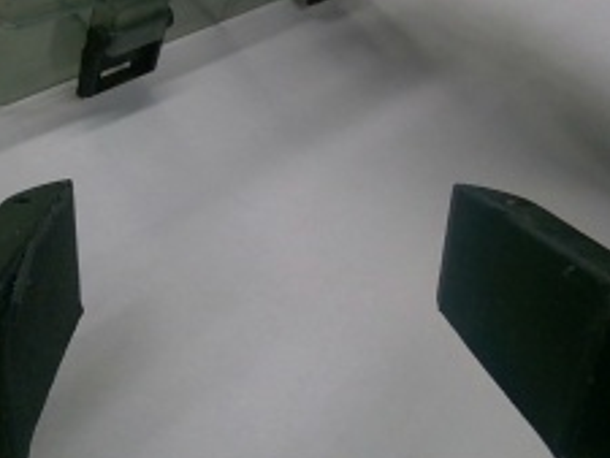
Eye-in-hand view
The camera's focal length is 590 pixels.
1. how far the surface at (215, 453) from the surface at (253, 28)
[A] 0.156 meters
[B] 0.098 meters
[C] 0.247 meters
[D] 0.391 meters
[A] 0.156 meters
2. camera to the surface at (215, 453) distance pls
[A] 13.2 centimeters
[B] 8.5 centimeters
[A] 13.2 centimeters
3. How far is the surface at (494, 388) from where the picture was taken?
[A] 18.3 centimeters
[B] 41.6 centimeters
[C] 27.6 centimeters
[A] 18.3 centimeters
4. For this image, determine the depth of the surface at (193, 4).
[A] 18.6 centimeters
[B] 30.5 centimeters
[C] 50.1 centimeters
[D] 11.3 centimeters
[A] 18.6 centimeters
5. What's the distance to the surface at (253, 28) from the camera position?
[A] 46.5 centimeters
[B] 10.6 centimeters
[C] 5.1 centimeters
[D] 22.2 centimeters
[D] 22.2 centimeters
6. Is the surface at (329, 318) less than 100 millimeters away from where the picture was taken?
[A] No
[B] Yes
[A] No
